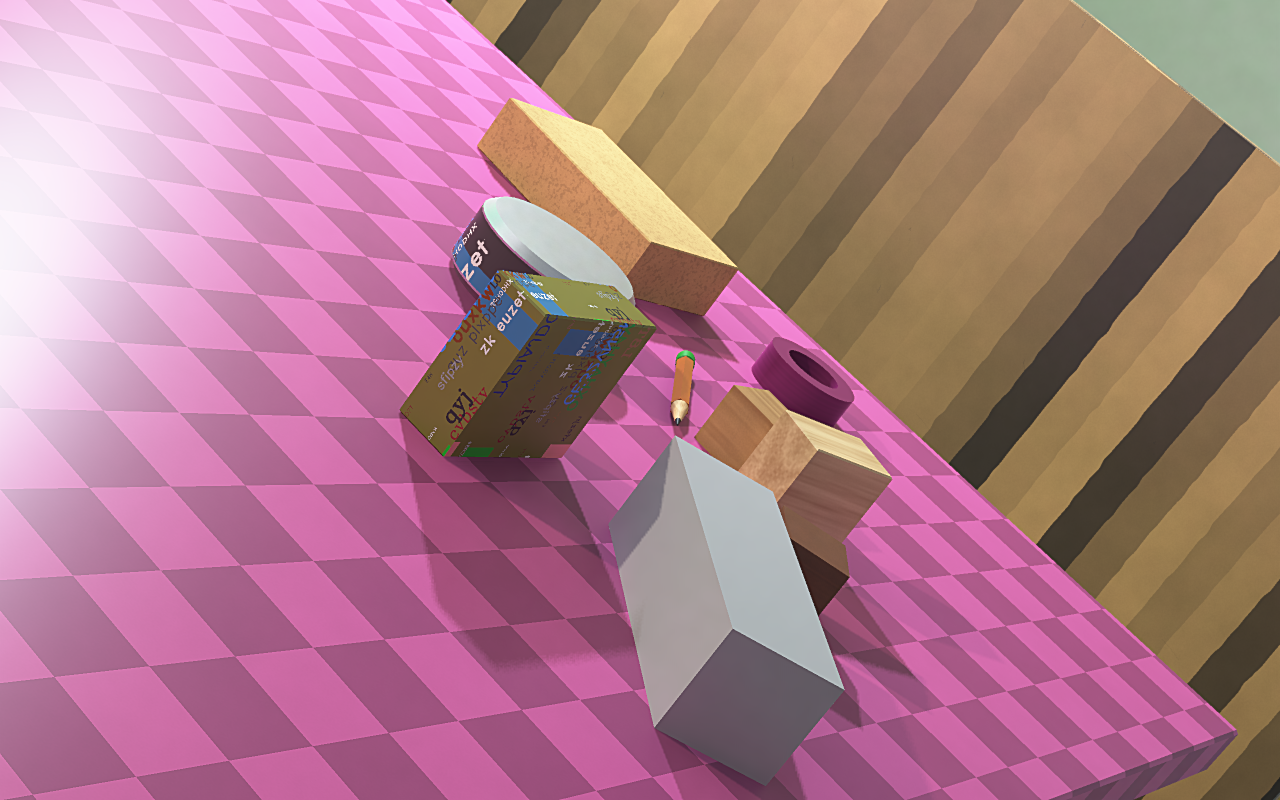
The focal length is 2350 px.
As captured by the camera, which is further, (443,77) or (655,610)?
(443,77)

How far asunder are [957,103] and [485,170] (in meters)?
0.48

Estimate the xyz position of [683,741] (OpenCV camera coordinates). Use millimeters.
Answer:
(15, 119, 818)

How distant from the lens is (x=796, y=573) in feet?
2.90

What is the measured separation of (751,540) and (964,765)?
0.16 meters

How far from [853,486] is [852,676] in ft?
0.37

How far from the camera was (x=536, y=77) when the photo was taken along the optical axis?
178.2cm

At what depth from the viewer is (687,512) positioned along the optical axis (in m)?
0.88

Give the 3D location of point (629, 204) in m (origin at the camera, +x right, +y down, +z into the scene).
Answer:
(-0.005, -0.102, 1.232)

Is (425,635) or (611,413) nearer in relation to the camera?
(425,635)

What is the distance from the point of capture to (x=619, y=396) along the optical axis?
1.08 metres

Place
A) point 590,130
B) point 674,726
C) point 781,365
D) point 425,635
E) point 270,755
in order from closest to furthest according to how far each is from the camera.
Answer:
point 270,755 → point 425,635 → point 674,726 → point 781,365 → point 590,130

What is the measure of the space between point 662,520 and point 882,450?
396 millimetres

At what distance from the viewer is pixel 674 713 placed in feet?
2.67

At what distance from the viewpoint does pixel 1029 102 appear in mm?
1589

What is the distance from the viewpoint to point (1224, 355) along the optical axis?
1.52m

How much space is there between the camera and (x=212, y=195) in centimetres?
97.3

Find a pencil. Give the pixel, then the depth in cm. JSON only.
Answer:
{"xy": [682, 385], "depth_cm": 112.0}
